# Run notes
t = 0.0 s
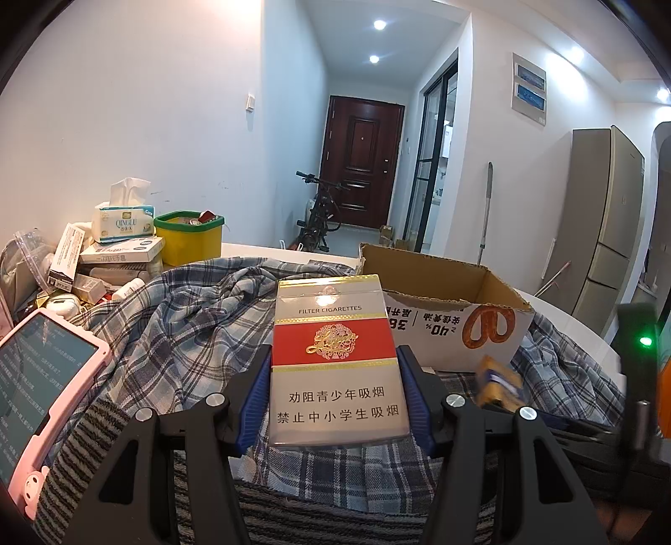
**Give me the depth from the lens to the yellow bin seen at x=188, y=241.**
Roughly 40.0 cm.

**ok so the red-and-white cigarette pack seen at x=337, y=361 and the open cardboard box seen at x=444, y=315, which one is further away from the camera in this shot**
The open cardboard box lies farther out.

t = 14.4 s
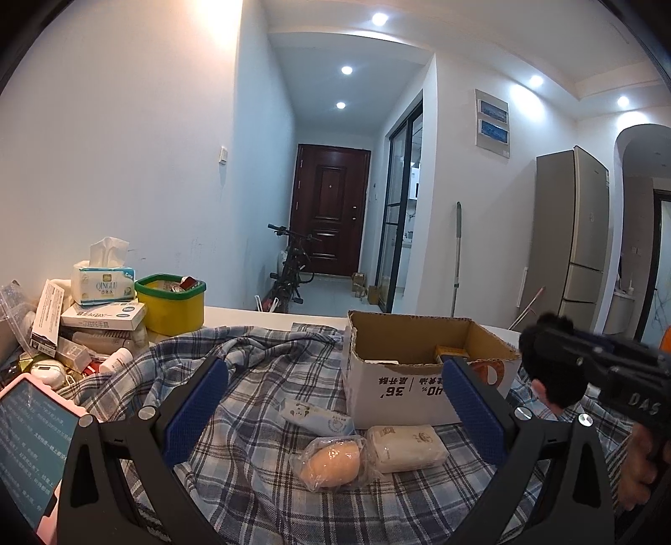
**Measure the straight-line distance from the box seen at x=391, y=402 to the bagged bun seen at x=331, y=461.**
~9.9 cm

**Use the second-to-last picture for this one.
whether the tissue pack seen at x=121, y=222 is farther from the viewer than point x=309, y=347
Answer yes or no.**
Yes.

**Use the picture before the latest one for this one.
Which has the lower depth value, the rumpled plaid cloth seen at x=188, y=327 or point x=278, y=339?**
Looks like point x=278, y=339.

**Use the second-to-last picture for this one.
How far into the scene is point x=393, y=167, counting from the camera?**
I'd say 375.7 cm.

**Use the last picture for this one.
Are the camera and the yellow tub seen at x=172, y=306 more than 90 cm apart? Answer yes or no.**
No.

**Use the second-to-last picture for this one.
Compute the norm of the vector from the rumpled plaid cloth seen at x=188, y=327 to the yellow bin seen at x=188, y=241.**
It's about 21.5 cm.

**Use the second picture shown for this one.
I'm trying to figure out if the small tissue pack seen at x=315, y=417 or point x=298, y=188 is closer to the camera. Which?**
I'd say the small tissue pack seen at x=315, y=417.

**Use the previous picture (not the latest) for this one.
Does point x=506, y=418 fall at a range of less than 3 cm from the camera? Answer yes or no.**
No.

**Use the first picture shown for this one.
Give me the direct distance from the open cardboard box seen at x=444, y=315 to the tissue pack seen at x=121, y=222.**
About 53.5 cm apart.

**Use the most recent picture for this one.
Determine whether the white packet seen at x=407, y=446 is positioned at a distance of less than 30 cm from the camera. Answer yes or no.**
Yes.

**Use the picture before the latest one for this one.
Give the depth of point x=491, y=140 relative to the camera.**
The camera is 123.1 cm from point x=491, y=140.

